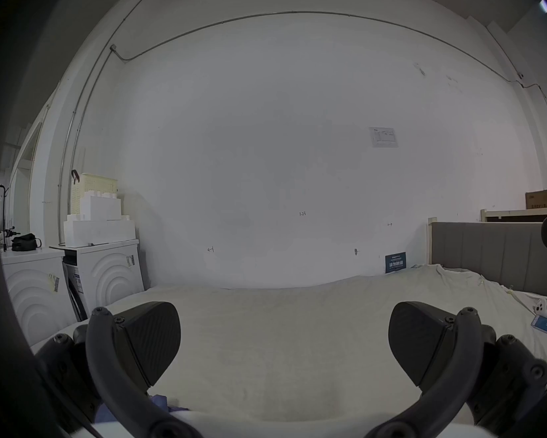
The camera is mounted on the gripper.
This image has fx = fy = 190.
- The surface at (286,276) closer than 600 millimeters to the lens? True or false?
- false
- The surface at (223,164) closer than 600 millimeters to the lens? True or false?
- false
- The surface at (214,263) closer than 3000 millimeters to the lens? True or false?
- true
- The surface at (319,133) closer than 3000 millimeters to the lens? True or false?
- true
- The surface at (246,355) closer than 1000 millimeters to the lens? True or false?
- true
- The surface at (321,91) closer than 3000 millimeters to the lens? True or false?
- true
